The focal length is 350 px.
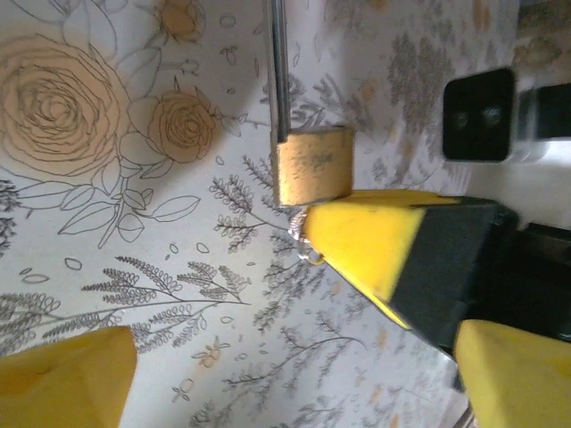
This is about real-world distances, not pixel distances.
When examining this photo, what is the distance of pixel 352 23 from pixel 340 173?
0.132 meters

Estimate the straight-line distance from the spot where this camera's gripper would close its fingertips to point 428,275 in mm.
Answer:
58

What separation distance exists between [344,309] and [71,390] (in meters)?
0.186

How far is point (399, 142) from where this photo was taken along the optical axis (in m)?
0.271

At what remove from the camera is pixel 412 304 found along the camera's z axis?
0.123 m

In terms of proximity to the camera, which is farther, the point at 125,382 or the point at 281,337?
the point at 281,337

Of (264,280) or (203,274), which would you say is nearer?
(203,274)

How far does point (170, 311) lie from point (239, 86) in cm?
9.7

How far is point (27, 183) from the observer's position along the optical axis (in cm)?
9.7

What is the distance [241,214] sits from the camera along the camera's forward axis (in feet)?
0.516

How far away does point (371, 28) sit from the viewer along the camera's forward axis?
224 millimetres

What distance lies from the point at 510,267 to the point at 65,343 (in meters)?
0.155

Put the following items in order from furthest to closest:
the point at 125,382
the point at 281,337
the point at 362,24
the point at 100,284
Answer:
the point at 362,24 → the point at 281,337 → the point at 100,284 → the point at 125,382

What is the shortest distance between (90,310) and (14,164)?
0.164ft

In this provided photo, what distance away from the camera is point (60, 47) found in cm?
9.9

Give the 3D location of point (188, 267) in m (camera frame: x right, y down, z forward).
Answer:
(-0.040, 0.021, 0.139)

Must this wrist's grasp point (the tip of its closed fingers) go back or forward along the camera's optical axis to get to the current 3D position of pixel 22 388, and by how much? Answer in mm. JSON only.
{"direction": "back", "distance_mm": 30}

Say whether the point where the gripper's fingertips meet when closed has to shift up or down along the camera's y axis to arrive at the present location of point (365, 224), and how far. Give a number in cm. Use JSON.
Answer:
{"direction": "up", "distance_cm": 3.1}

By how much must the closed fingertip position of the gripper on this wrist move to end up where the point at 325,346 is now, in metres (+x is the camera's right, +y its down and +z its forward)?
(0.022, 0.050, 0.127)

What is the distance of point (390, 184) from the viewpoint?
0.266 m

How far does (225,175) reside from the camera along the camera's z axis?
14.9 cm

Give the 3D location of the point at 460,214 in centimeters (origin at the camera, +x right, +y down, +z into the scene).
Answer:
(6.2, 0.0, 12.4)

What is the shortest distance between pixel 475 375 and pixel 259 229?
0.349 ft

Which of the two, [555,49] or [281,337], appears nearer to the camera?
[281,337]

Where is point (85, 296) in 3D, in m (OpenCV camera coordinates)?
(-0.066, 0.026, 0.111)

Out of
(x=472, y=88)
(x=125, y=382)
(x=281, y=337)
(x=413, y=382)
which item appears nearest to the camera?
(x=125, y=382)

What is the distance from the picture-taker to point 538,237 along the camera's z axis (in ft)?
0.458
